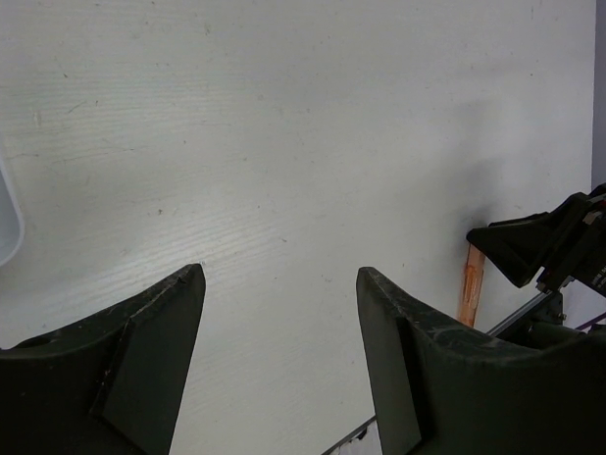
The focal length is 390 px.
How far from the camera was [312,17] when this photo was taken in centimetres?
28.2

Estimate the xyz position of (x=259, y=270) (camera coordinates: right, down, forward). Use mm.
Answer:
(-32, 31, 280)

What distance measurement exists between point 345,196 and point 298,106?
3.26 inches

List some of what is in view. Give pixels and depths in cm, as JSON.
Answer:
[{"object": "orange marker", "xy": [471, 284], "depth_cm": 44.4}]

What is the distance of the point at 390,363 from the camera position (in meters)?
0.10

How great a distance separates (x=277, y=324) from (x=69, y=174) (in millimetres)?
175

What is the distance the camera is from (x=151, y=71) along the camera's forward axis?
0.728 ft

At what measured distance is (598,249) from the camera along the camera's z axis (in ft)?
1.08

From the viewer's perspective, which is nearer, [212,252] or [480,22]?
[212,252]

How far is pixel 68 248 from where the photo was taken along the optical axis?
20.7cm

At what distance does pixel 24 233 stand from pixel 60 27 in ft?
0.35

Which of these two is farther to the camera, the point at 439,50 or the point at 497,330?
the point at 497,330

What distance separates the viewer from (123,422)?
81mm

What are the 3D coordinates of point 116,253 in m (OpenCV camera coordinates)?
(-0.109, 0.015, 0.222)

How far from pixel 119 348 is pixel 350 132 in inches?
10.60

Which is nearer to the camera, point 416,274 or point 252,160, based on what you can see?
point 252,160

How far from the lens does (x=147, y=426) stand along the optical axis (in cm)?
9.5

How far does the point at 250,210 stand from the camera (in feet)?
0.89
